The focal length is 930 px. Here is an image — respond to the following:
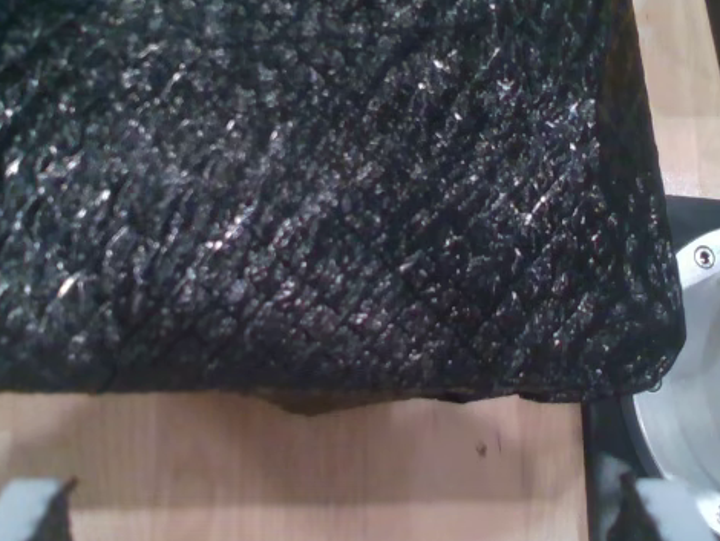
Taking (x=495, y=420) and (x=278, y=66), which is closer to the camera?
(x=278, y=66)

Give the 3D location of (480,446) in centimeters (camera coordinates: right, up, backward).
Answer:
(4.2, -6.1, -32.7)

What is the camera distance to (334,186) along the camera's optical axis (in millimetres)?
224

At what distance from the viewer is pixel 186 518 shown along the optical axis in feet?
0.968

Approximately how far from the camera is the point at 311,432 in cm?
31.1

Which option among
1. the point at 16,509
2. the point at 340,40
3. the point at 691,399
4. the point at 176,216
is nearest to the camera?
the point at 16,509

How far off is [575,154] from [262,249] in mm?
90

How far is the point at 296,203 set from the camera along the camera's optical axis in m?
0.220

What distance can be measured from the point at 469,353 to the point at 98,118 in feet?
0.337

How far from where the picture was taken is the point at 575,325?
0.780 ft

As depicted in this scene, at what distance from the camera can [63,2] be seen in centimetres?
21.7

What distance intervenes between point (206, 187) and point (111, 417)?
0.365 feet

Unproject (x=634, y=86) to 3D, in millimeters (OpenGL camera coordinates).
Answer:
(78, 52, -264)

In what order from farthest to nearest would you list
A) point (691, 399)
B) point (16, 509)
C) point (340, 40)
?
1. point (691, 399)
2. point (340, 40)
3. point (16, 509)

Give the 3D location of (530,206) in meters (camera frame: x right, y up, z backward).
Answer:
(0.044, 0.017, -0.239)

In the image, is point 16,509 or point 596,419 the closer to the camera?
point 16,509

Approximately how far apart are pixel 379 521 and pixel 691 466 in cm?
11.3

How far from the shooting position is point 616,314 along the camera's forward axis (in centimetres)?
24.3

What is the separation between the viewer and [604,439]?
0.335m

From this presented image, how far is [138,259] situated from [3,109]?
44 mm

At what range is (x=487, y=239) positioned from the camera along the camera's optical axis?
23.3 cm

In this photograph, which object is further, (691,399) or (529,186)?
(691,399)

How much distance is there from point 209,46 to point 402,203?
6.0 cm
